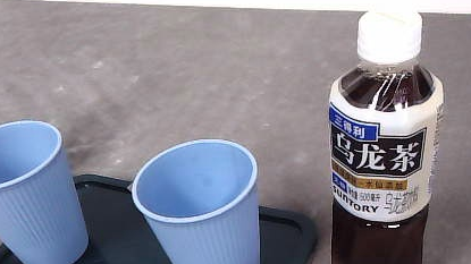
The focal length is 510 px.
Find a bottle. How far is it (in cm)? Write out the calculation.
Position in the image: (386, 105)
Endpoints: (331, 163), (432, 163)
Apparent size = 432 - 331 = 101 px
Physical size ≈ 5.5 cm
Distance from the camera = focal length · physical size / apparent size = 510 · 5.5 / 101 = 27.8 cm
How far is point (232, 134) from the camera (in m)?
0.554
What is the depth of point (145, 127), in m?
0.585
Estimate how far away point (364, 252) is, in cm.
32.6
